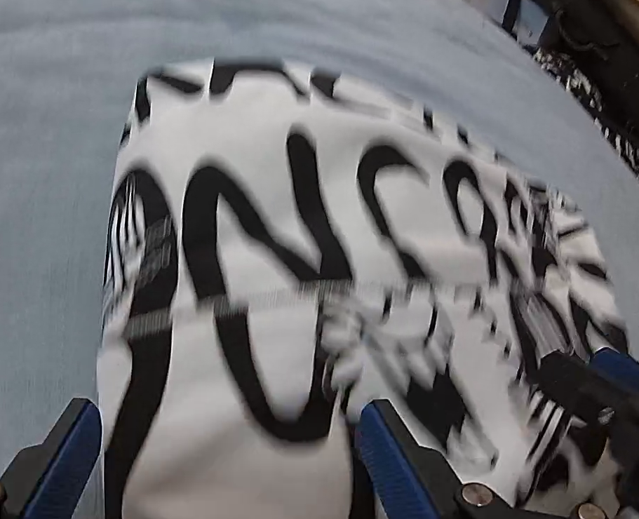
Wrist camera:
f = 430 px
The depth at the spot at pixel (532, 145) is 41 centimetres.
The distance between the lens and the spot at pixel (156, 151) is 19 centimetres.
Ranking the spot at pixel (419, 509) and the spot at pixel (124, 81) by depth, the farther comes out as the spot at pixel (124, 81).
From the lens, the spot at pixel (215, 98) is about 21 centimetres away.
Of the spot at pixel (458, 32) and the spot at pixel (555, 67), the more remote from the camera is the spot at pixel (555, 67).
